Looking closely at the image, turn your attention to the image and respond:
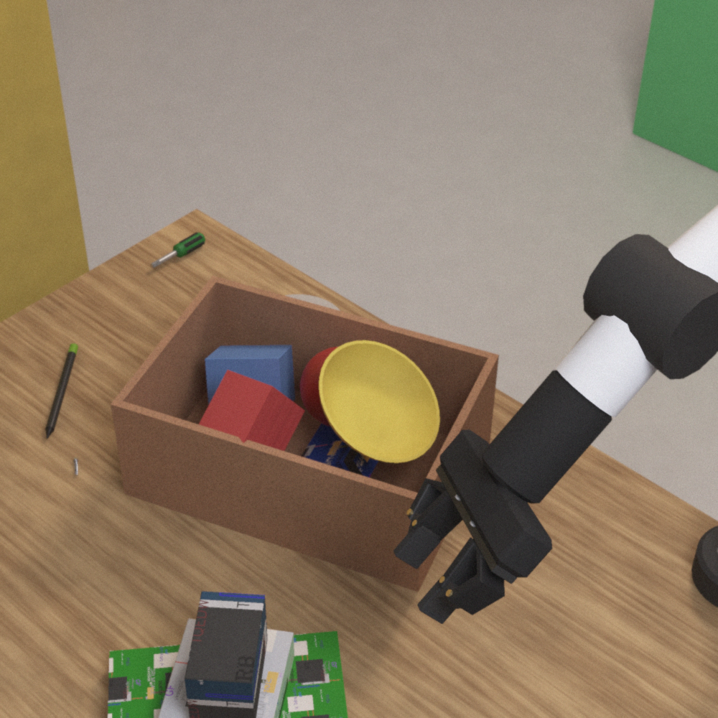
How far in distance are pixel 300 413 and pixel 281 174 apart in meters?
1.66

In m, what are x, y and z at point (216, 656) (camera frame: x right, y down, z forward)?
(-0.108, 0.225, 1.039)

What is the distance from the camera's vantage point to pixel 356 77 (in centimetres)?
313.3

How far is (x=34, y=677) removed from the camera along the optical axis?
1159mm

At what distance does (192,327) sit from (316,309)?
12.3 centimetres

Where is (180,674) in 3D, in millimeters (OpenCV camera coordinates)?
(-142, 252, 1097)

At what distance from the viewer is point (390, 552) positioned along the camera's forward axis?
3.967 feet

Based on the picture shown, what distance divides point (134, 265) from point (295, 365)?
0.29 metres

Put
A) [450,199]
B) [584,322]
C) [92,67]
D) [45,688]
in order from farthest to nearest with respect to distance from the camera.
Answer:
1. [92,67]
2. [450,199]
3. [584,322]
4. [45,688]

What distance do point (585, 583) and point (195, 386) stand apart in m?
0.43

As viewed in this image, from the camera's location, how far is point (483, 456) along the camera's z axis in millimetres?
869

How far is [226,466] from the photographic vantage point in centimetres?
122.3

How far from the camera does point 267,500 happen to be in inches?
48.49

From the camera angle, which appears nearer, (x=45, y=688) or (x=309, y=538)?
(x=45, y=688)

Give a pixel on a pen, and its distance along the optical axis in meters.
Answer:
[61,390], 1.406 meters

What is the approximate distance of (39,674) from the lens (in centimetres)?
116.1

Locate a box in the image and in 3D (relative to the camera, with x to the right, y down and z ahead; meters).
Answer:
(227, 655), at (-0.100, 0.225, 1.039)

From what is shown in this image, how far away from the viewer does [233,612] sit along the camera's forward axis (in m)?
1.07

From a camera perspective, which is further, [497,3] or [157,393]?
[497,3]
